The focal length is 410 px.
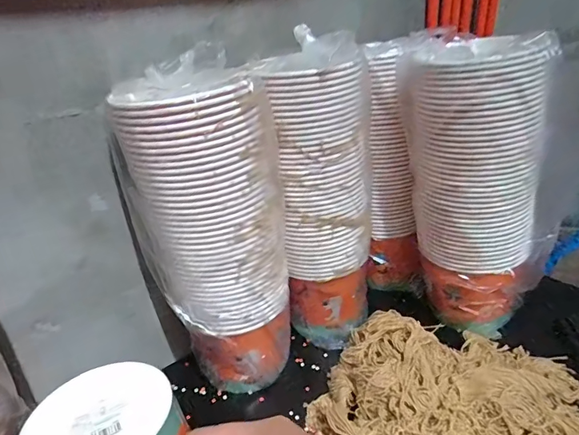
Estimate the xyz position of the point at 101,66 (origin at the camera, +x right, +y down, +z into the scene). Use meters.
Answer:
(-0.237, -0.191, 0.532)

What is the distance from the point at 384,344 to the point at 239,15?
51.4cm

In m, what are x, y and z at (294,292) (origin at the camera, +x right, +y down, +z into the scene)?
(0.009, 0.127, 0.696)

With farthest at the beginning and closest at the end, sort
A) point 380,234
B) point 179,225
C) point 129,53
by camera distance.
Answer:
1. point 380,234
2. point 129,53
3. point 179,225

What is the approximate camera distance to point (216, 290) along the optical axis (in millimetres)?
517

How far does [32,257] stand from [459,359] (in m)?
0.595

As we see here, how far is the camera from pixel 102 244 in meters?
0.597

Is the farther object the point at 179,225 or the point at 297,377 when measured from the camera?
the point at 297,377

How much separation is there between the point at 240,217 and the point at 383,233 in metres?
0.323

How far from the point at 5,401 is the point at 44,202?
23.2cm

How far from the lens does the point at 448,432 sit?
491 millimetres

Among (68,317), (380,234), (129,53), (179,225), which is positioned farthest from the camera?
(380,234)

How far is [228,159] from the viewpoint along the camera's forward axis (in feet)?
1.510

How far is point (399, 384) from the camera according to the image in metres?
0.522

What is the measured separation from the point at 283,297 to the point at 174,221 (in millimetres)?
193

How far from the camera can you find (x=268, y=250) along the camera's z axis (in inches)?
20.86

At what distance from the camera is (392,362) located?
543mm

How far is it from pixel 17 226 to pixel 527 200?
0.667 m

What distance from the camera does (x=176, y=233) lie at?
1.623ft

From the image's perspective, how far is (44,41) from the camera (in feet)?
1.590

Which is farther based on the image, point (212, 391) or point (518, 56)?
point (212, 391)

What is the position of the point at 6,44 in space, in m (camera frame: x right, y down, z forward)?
(-0.308, -0.188, 0.462)
